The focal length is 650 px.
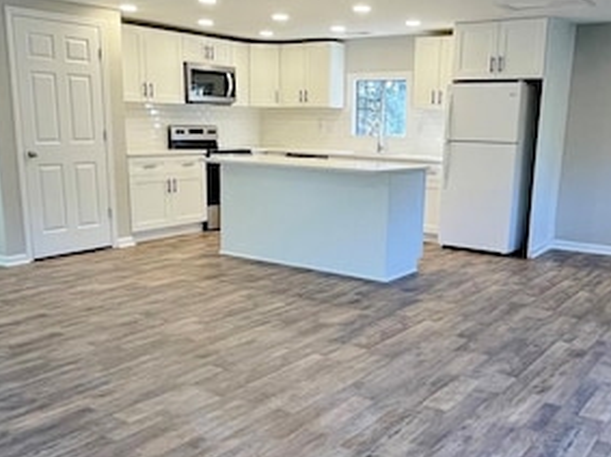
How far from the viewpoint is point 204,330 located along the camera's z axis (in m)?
4.06

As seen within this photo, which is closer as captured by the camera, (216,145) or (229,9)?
(229,9)

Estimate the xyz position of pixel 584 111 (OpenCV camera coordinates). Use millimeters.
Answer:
(2828, -1183, 6500)

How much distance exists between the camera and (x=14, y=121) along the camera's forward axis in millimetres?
5748

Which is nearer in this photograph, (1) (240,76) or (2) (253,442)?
(2) (253,442)

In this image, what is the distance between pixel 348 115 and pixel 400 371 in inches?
201

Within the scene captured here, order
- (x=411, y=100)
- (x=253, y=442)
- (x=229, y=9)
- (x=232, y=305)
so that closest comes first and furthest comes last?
(x=253, y=442)
(x=232, y=305)
(x=229, y=9)
(x=411, y=100)

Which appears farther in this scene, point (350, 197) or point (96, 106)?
point (96, 106)

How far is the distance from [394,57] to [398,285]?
3385mm

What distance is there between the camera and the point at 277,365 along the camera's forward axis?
3488 mm

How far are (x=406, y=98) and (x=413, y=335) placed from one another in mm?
4206

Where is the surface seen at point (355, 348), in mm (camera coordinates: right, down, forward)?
(297, 711, 3766)

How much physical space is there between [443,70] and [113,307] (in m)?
4.25

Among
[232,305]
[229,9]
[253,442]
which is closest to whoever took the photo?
[253,442]

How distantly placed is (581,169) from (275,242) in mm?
3281

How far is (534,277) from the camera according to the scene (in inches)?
219

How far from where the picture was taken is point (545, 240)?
262 inches

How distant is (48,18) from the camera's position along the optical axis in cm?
589

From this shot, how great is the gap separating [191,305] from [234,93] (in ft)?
13.2

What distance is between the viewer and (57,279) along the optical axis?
17.6 feet

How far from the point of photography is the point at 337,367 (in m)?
3.46

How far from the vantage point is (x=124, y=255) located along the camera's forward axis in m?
6.35

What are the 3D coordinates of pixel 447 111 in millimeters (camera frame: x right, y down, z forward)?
(1443, -1173, 6525)
